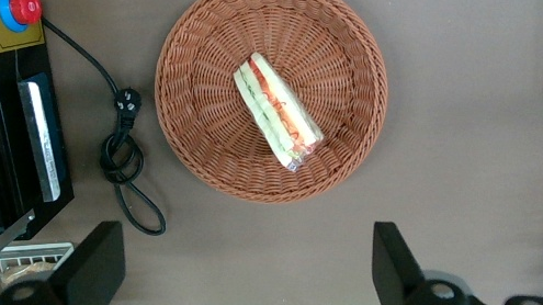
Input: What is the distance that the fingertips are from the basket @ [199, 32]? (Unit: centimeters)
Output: 41.2
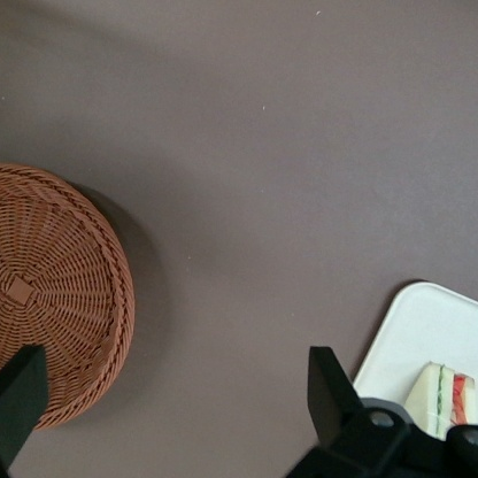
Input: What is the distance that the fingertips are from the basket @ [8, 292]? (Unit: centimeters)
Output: 42.4
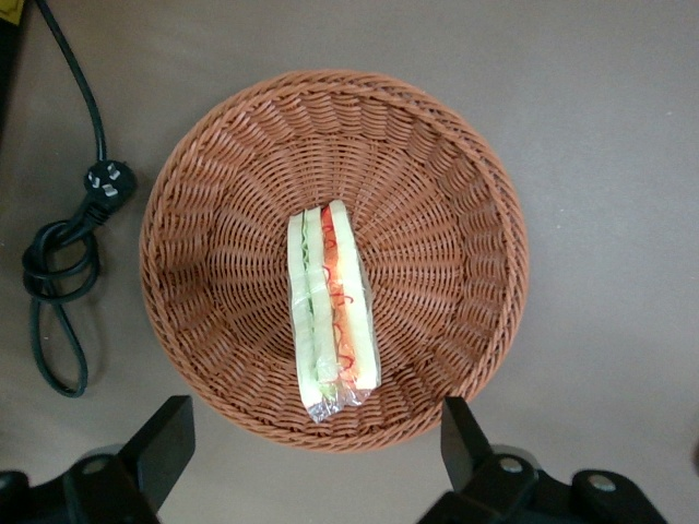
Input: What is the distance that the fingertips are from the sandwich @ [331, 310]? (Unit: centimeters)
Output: 12.1
